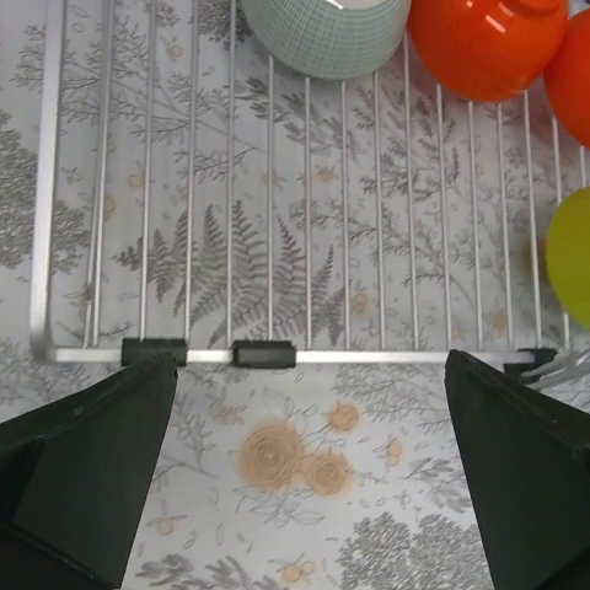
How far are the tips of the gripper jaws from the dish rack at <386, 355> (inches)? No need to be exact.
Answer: Measured from the fingertips, the dish rack at <386, 355> is 5 inches away.
